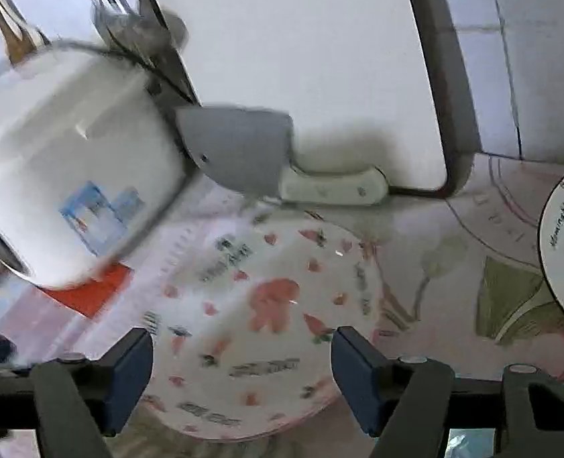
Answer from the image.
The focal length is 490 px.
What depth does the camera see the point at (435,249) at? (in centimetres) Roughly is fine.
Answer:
Somewhere near 38 cm.
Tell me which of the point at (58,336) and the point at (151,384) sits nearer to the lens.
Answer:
The point at (151,384) is closer to the camera.
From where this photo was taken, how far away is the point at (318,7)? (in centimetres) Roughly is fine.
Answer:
It's about 37 cm away.
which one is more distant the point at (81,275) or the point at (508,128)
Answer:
The point at (81,275), it's more distant.
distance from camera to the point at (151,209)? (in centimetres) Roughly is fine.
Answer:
The depth is 55 cm.
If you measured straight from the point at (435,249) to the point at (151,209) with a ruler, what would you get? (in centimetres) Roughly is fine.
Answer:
~32 cm
